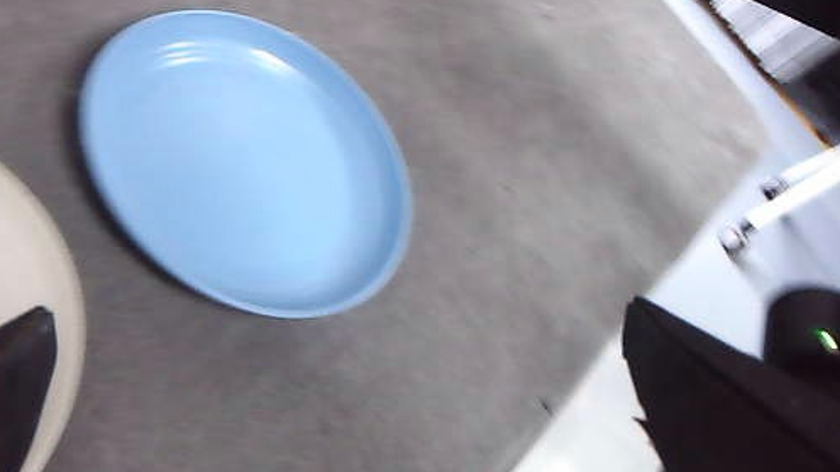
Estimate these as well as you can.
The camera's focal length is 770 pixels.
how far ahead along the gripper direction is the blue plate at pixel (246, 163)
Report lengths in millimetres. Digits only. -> 310
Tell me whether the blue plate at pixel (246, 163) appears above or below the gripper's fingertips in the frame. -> above
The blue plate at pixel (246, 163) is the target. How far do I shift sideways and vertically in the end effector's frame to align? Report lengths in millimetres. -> left: 58; down: 99
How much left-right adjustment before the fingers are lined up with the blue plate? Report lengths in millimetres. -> left: 58
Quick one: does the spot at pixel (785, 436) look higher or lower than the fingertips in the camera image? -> lower
